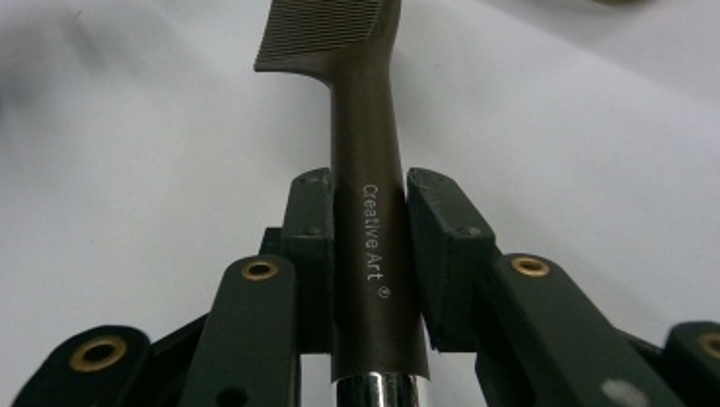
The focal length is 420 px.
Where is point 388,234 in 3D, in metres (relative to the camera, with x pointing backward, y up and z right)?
(-0.089, -0.007, 0.006)

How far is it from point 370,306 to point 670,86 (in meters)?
0.172

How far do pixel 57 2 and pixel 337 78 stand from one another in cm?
33.0

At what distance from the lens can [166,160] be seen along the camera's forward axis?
0.208 metres

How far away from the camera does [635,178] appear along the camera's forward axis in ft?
0.520

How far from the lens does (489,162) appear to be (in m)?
0.173

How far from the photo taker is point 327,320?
0.075m

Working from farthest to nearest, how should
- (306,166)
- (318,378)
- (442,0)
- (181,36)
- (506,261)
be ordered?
(181,36) → (442,0) → (306,166) → (318,378) → (506,261)

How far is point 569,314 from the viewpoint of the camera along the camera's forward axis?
61 mm

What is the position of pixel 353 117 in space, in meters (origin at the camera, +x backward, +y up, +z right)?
(-0.105, 0.021, -0.002)

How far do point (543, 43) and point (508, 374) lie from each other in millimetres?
184

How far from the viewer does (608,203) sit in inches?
6.11

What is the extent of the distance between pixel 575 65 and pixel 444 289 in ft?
0.535

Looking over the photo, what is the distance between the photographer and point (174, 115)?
0.225m

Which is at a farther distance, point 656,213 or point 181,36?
point 181,36

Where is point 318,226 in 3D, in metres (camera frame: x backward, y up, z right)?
(-0.078, -0.004, -0.008)

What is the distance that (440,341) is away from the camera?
0.078 metres

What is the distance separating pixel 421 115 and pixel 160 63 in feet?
0.550

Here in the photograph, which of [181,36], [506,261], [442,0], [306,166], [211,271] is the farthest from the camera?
[181,36]

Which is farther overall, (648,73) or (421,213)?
(648,73)

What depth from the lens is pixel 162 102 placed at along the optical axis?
0.765ft

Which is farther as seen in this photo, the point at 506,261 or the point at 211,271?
the point at 211,271

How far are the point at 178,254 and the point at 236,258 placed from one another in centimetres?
2.8
